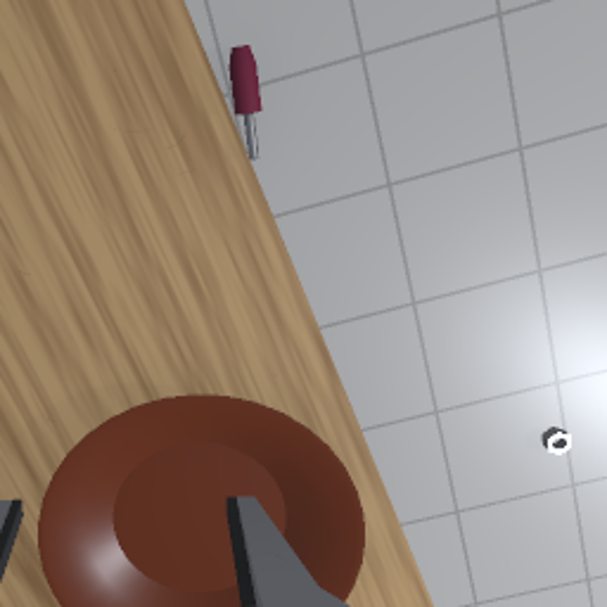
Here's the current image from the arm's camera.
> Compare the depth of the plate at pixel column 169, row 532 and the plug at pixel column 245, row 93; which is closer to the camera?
the plug
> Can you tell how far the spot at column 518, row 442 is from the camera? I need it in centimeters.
32.2 cm
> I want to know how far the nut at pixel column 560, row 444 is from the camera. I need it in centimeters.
32.3 cm
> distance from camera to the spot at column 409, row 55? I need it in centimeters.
25.5 cm
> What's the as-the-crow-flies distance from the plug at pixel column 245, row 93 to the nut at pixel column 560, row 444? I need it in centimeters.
20.7 cm
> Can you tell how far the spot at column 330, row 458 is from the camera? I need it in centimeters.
28.5 cm
